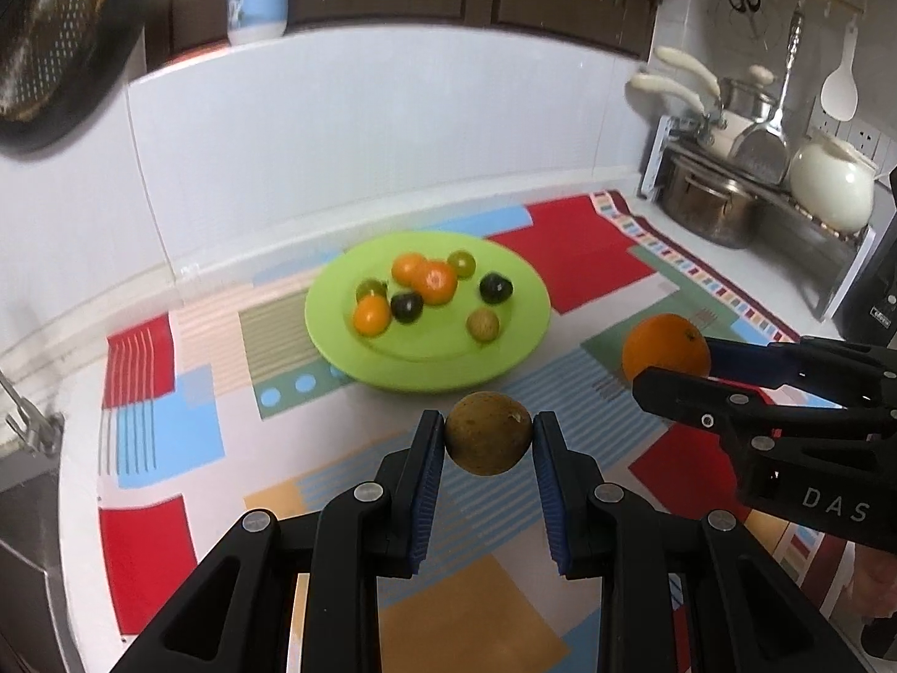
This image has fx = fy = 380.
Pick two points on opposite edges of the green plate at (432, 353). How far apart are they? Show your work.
True size: about 21.3 cm
Edge pixels: (305, 311), (550, 311)
Size in the image = 550 - 305 = 245 px
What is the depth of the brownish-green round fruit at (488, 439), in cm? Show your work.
True size: about 2.5 cm
Edge pixels: (488, 392), (488, 475)
Size in the image = 475 - 392 = 83 px
Depth = focal length * true size / size in the image = 380 * 2.5 / 83 = 11.4 cm
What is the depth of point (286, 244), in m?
0.338
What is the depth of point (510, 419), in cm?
10.9
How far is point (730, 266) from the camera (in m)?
0.489
